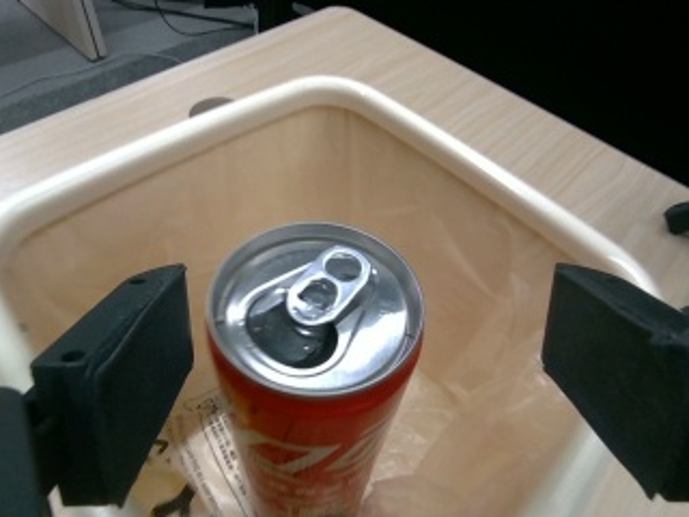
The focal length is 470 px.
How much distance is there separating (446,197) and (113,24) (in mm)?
1902

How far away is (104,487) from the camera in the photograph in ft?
0.214

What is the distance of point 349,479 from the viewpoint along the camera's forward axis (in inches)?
5.63

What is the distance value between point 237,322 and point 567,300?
0.240 ft

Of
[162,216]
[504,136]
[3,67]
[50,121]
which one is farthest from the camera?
[3,67]

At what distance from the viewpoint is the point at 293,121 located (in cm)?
19.4

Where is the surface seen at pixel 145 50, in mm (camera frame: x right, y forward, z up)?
(-686, 1585, 716)

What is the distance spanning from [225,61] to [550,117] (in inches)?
12.64

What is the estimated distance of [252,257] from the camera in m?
0.125

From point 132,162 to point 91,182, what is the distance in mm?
14

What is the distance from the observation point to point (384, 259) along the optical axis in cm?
12.8

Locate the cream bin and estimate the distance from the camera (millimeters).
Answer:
(145,151), 152 millimeters

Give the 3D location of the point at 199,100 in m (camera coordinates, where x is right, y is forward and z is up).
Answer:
(-0.130, 0.413, 0.141)

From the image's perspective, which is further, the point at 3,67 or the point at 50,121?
the point at 3,67

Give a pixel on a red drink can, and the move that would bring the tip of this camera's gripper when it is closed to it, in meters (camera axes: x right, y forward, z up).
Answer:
[313,324], offset (-0.015, 0.001, -0.008)

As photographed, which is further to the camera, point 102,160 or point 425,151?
point 425,151

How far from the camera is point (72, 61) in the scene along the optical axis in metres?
1.501

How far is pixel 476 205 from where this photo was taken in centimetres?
18.1

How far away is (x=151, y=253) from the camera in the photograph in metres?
0.177
